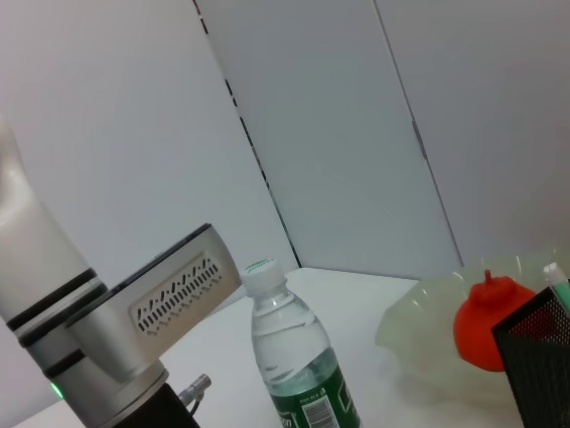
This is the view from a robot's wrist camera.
Let me check the distance from the point at (178, 195) to the bottle at pixel (301, 385).

Looks like 22.8 inches.

Distance of the point at (386, 12) from camera < 17 inches?

No.

Compared with the point at (403, 100), is the bottle at pixel (301, 385) closer to the camera?

Yes.

Work out how far the point at (178, 195) is from the camera's viewpoint.

It's about 38.8 inches away.

Quick one: depth of the point at (287, 105)?

Roughly 35.3 inches.

How far apart, point to point, are the point at (403, 100) and the point at (91, 40)?

Roughly 19.5 inches in a straight line.

Check: the point at (258, 246) nearer than 20 inches to camera?

No.

